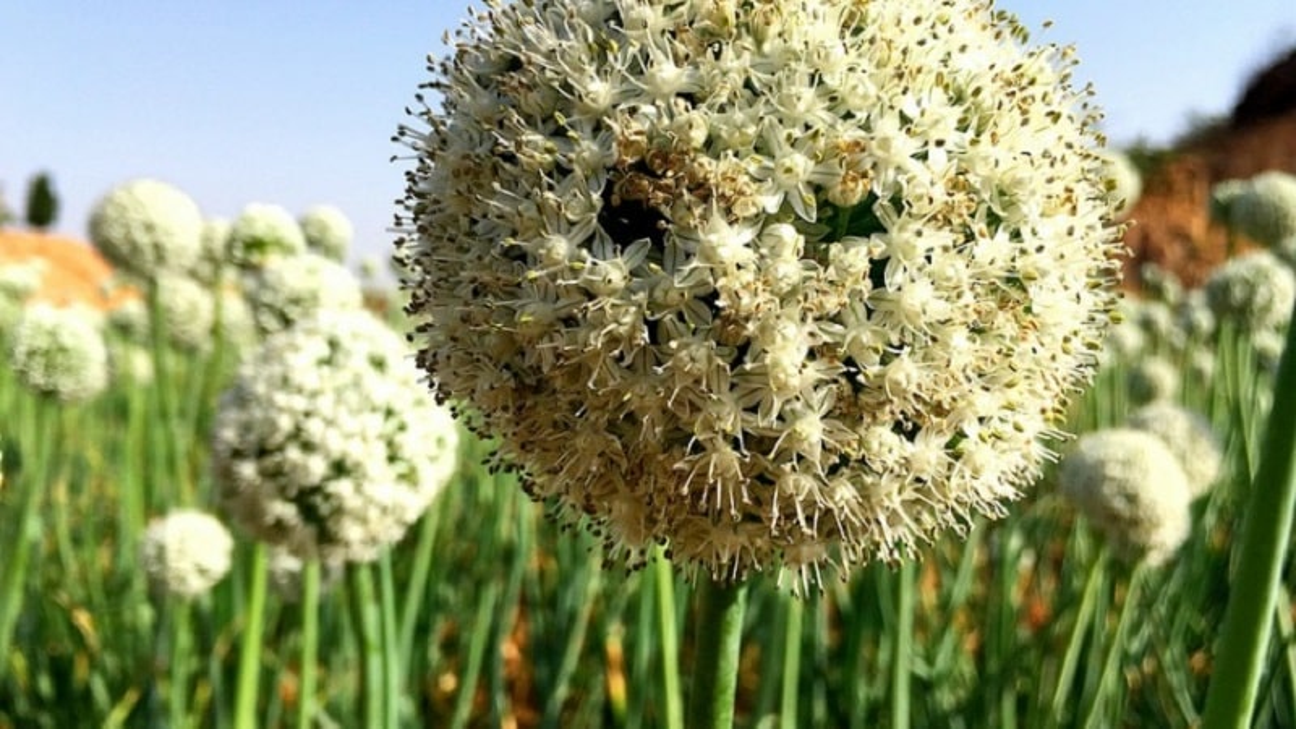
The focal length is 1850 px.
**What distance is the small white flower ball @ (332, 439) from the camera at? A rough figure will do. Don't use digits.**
forty-eight centimetres

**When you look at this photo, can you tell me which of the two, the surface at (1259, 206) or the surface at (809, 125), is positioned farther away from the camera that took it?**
the surface at (1259, 206)

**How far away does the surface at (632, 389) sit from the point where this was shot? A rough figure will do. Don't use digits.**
thirty-six centimetres

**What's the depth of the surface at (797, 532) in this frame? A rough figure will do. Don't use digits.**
thirty-seven centimetres

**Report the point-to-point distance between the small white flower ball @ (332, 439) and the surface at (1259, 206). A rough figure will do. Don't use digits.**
forty-one centimetres

